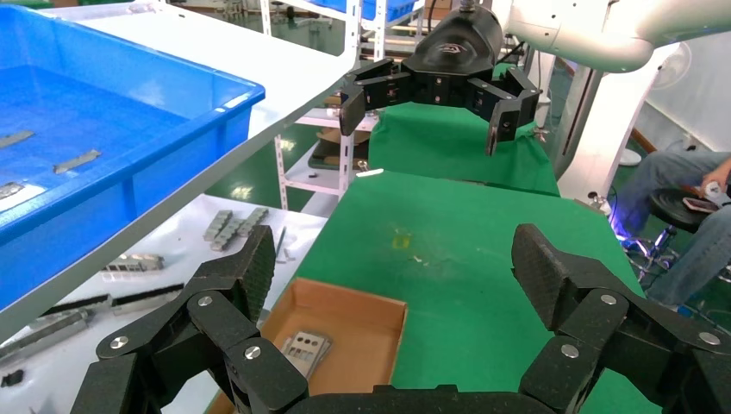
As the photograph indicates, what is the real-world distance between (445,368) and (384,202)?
41.8cm

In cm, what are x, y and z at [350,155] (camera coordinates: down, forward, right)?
(-13.3, 89.7, -3.8)

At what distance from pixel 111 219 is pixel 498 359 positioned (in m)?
0.514

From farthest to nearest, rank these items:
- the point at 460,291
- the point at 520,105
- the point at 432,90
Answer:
the point at 460,291, the point at 432,90, the point at 520,105

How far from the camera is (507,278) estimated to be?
2.236 feet

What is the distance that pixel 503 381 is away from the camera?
522mm

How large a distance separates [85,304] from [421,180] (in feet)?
2.472

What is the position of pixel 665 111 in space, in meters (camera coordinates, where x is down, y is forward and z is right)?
(-0.827, 3.072, 2.476)

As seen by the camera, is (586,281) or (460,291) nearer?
(586,281)

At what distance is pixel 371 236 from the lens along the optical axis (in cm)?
75.4

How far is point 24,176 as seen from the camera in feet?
1.057

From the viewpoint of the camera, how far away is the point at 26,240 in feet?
0.736

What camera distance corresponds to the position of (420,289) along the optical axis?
64.6 centimetres

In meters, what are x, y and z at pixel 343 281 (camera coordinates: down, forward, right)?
(0.121, 0.648, -0.040)

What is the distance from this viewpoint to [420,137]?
1.427 m

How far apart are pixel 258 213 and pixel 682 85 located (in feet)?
11.453

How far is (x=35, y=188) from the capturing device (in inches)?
12.34

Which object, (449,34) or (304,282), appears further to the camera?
(304,282)

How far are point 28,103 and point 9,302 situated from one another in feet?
0.994

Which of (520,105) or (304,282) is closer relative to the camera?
(520,105)

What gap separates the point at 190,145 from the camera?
1.126 feet

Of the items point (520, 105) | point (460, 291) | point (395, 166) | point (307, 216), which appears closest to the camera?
point (520, 105)

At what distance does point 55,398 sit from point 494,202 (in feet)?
2.940
